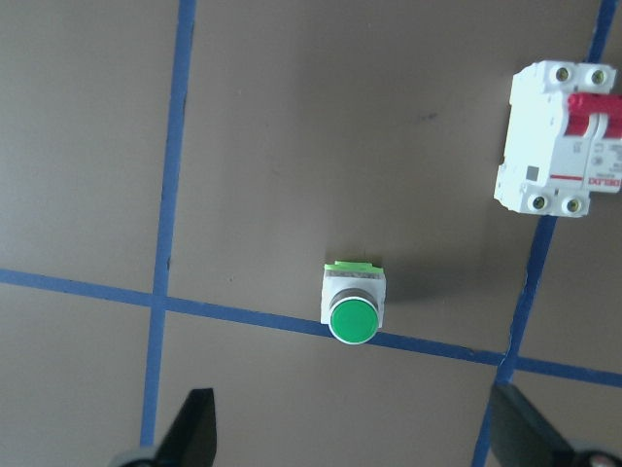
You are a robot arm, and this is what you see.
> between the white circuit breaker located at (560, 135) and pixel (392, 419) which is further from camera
pixel (392, 419)
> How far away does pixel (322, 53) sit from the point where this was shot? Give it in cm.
26.4
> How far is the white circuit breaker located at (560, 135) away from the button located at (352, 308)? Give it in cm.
12.7
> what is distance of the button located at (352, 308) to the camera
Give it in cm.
23.1
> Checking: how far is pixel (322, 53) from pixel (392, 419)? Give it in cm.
24.6
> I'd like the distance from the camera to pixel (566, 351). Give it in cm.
29.5
